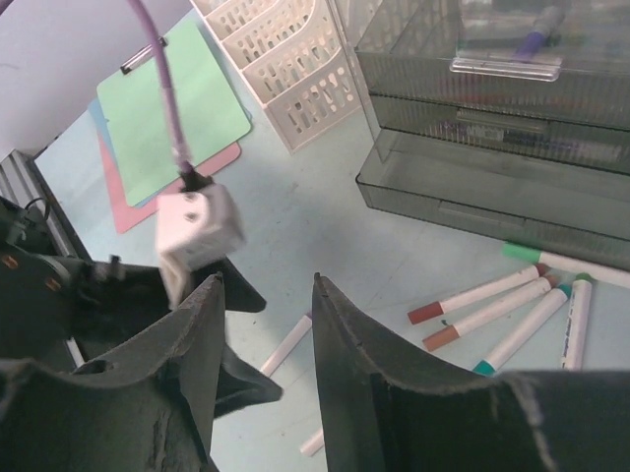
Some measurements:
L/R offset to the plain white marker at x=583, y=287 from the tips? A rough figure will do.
My estimate is 26 cm right.

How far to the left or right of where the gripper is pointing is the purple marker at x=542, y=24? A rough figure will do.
22 cm right, roughly.

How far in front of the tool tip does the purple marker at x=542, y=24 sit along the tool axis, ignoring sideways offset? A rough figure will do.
Looks like 26 cm.

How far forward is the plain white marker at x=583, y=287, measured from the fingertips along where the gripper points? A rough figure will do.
About 10 cm along the axis.

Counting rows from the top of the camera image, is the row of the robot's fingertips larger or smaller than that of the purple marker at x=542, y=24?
The row number is larger for the robot's fingertips.

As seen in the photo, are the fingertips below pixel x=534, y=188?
Yes.

